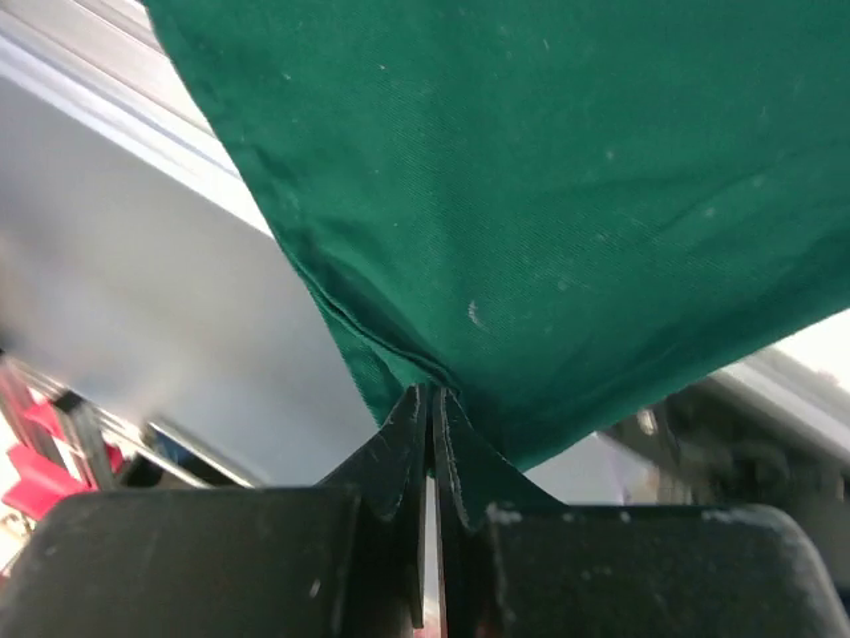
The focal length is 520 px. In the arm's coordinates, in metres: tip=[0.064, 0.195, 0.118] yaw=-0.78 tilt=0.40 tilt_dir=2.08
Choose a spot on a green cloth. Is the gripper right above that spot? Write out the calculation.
Green cloth: at (553, 209)
Spot straight below the gripper: (509, 242)
Offset right in the image ≈ 0.013 m
Offset up in the image ≈ 0.012 m
Image right, in the arm's axes = (cos(yaw), sin(yaw)) = (cos(-0.78), sin(-0.78)) = (0.711, -0.703)
Image up, in the arm's axes = (-sin(yaw), cos(yaw)) = (0.703, 0.711)
Move = offset right × image right + offset up × image up = 0.013 × (0.711, -0.703) + 0.012 × (0.703, 0.711) = (0.018, -0.001) m
Target = tip + move = (0.064, 0.195) + (0.018, -0.001) = (0.082, 0.194) m
Distance to move = √(0.018² + (-0.001)²) = 0.018 m
Lined up (within 0.02 m)? 0.018 < 0.02, so yes
